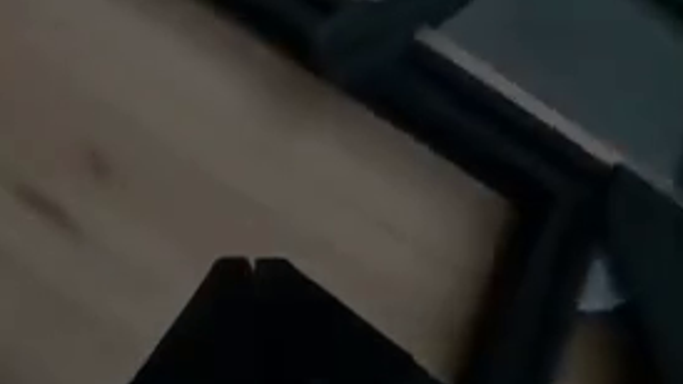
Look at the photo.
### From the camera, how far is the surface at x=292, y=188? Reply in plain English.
I'd estimate 24.8 centimetres.

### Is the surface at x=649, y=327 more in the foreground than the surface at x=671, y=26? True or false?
true

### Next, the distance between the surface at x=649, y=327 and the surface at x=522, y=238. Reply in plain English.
4.4 centimetres or so.

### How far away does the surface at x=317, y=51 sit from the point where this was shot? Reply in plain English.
I'd estimate 24.4 centimetres.

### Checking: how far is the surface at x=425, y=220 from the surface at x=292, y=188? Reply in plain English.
They're about 4.5 centimetres apart.

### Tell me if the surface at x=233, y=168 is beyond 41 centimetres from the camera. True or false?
false

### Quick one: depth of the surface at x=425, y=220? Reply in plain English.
It's roughly 26.6 centimetres from the lens.

